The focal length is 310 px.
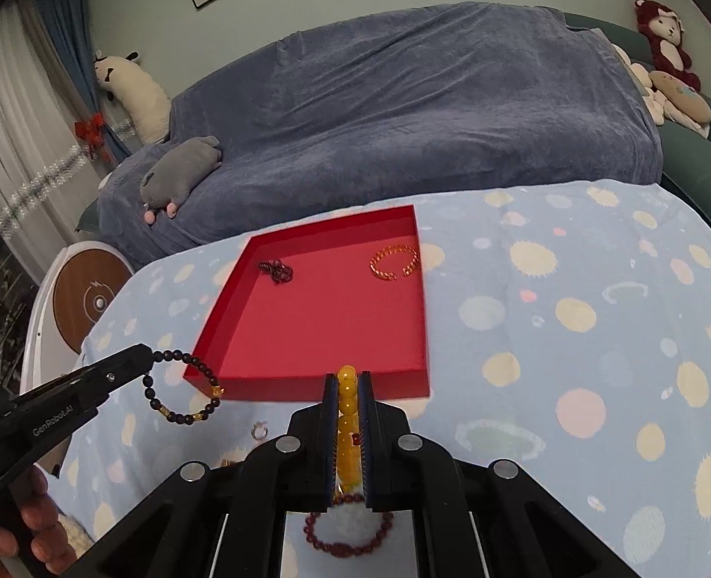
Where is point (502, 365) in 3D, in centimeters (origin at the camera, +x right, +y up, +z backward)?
(13.1, -6.6, -24.5)

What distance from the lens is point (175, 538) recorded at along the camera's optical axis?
3.7cm

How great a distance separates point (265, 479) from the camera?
0.190 feet

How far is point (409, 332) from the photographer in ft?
0.985

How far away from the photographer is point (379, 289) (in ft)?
1.170

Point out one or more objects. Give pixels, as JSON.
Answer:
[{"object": "dark brown-and-gold bead bracelet", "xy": [182, 396]}]

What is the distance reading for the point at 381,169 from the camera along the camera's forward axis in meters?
0.850

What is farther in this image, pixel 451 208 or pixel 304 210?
pixel 304 210

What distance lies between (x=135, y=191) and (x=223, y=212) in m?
0.522

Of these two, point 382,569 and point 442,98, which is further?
point 442,98

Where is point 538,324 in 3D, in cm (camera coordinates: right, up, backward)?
(17.9, -3.2, -26.2)

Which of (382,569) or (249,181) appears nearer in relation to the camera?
(382,569)

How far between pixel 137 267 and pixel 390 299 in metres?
1.288

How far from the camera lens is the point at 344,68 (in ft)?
3.413

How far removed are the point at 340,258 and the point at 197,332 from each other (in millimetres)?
229

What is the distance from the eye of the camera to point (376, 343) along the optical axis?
0.302 metres

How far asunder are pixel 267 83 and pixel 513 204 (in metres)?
1.299

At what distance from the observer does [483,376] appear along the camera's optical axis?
24.5 centimetres
